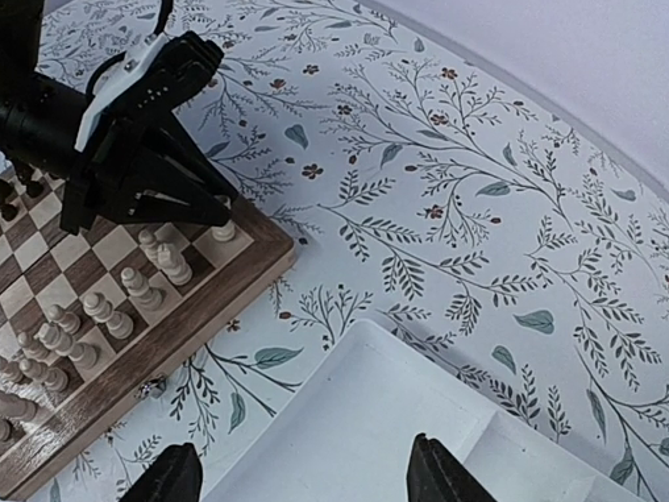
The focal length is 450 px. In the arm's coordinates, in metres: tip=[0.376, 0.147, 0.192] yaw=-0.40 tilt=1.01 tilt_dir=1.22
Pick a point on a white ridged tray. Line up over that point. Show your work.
White ridged tray: at (347, 448)
Spot straight below the gripper: (326, 480)
Offset right in the image ≈ 0.013 m
Offset up in the image ≈ 0.020 m
Image right, in the arm's axes = (cos(yaw), sin(yaw)) = (cos(-0.40), sin(-0.40)) = (0.921, -0.389)
Image up, in the arm's axes = (-sin(yaw), cos(yaw)) = (0.389, 0.921)
Move = offset right * image right + offset up * image up = 0.013 * (0.921, -0.389) + 0.020 * (0.389, 0.921) = (0.020, 0.013) m
Target = tip + move = (0.376, 0.147) + (0.020, 0.013) = (0.396, 0.160) m
Length of the move = sqrt(0.020^2 + 0.013^2) = 0.024 m
Lined up before the move (within 0.02 m)? 0.024 >= 0.02, so no
